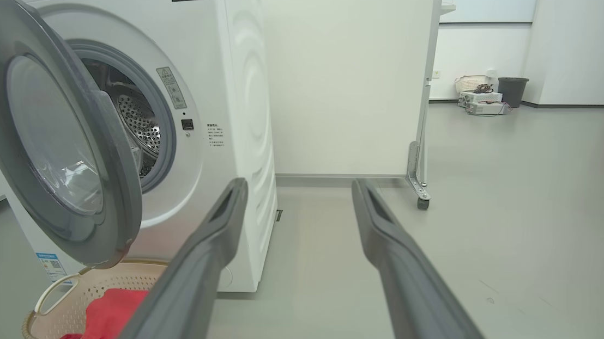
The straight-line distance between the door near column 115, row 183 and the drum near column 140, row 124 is 23.5 centimeters.
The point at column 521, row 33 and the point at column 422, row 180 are 306.4 centimeters apart.
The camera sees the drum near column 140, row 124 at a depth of 54.2 centimeters.
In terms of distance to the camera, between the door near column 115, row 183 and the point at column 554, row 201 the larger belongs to the point at column 554, row 201.
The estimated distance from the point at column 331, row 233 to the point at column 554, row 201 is 89.5 centimeters.
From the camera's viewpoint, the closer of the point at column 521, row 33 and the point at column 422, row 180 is the point at column 422, row 180.
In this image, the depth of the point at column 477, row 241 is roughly 84.6 centimeters.
